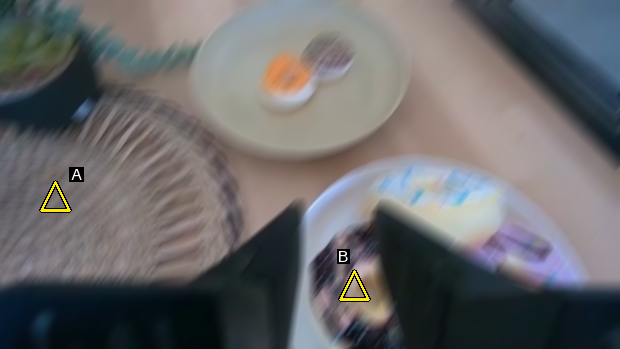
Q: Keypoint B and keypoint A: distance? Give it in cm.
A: Approximately 24.8 cm.
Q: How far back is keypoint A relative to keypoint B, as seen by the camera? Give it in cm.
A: Approximately 6.2 cm.
